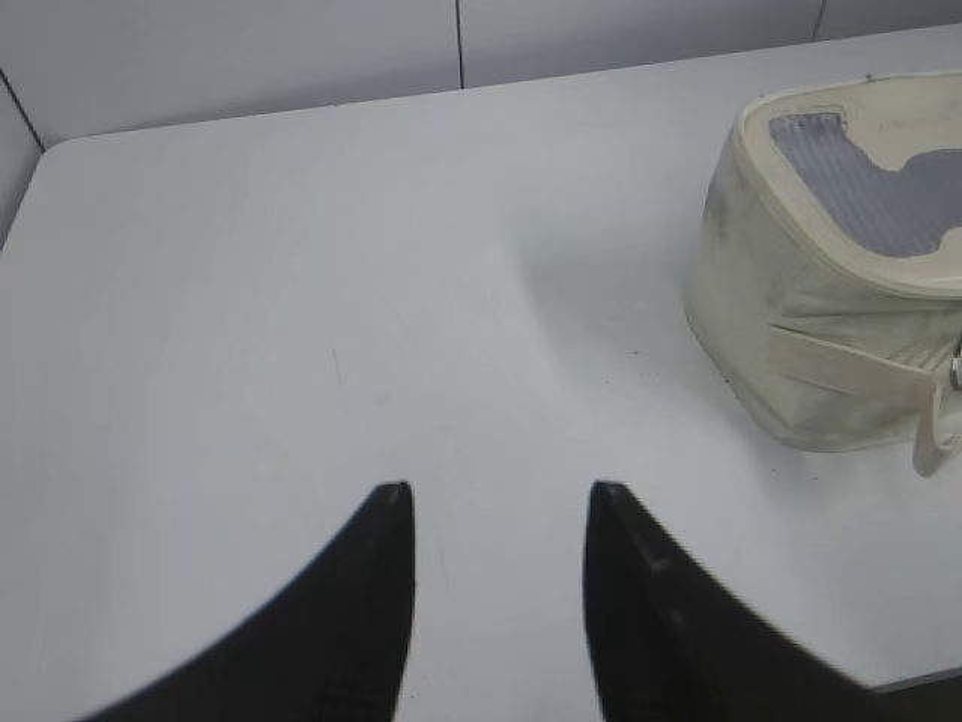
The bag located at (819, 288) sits 28.1 cm from the gripper's fingertips.
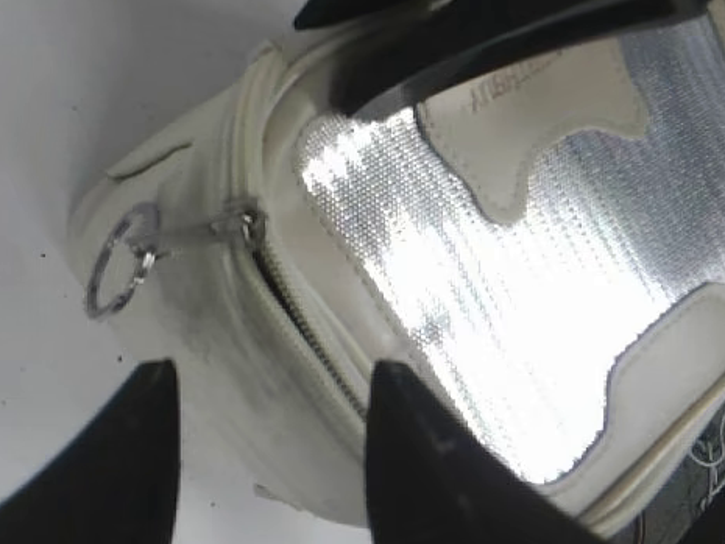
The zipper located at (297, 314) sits 4.6 cm from the gripper's fingertips.
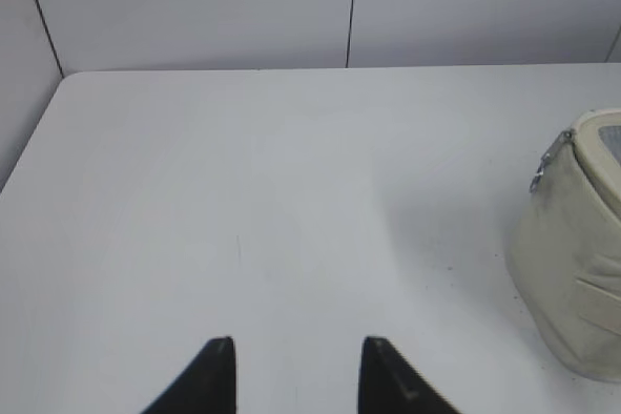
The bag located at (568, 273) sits 30.7 cm from the gripper's fingertips.
